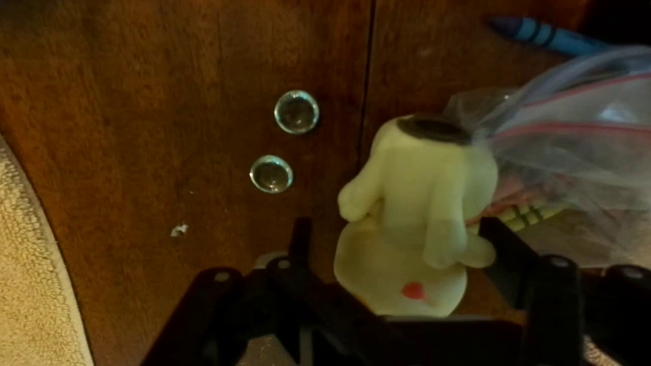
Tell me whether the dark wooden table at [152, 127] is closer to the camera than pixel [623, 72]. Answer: no
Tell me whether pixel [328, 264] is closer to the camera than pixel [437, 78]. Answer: no
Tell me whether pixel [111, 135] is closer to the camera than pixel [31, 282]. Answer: yes
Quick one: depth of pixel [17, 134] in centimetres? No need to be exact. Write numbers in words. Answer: seventeen centimetres
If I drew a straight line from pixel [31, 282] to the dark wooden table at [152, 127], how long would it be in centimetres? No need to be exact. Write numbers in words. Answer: twelve centimetres
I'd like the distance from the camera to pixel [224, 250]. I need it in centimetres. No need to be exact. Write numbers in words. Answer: twenty centimetres
